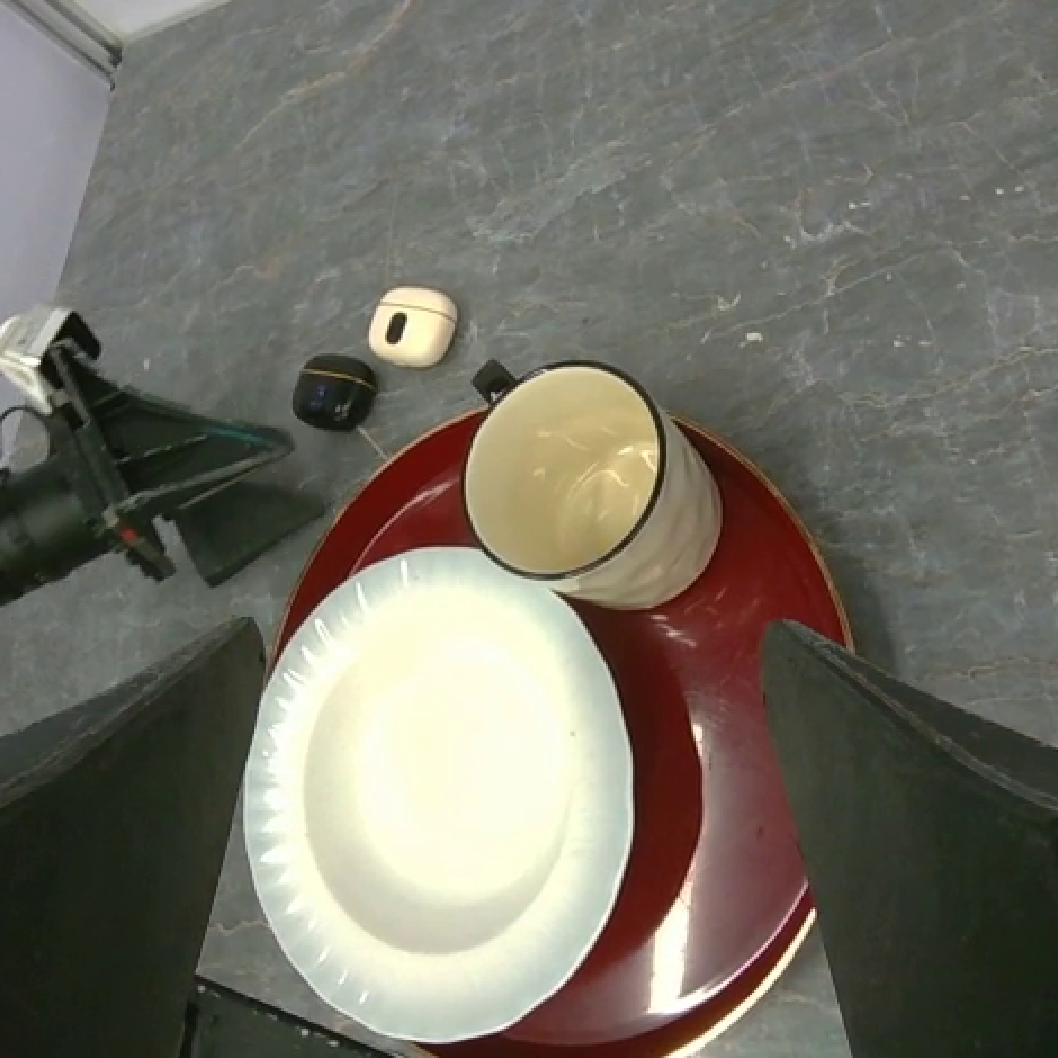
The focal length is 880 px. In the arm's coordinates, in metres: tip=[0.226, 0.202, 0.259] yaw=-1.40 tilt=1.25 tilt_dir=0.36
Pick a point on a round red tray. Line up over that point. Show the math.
Round red tray: pixel (712, 917)
Going straight down, the gripper lands at: (822, 744)
Gap right in the image ≈ -0.049 m
Gap up in the image ≈ -0.065 m
Image right, in the arm's axes = (cos(yaw), sin(yaw)) = (cos(-1.40), sin(-1.40)) = (0.170, -0.985)
Image up, in the arm's axes = (-sin(yaw), cos(yaw)) = (0.985, 0.170)
Move = gap right × image right + gap up × image up = -0.049 × (0.170, -0.985) + (-0.065) × (0.985, 0.170) = (-0.072, 0.037) m
Goal = tip + move = (0.226, 0.202) + (-0.072, 0.037) = (0.154, 0.239) m
Distance to move = √((-0.072)² + 0.037²) = 0.081 m
Lined up already (within 0.02 m)? 0.081 ≥ 0.02, so no
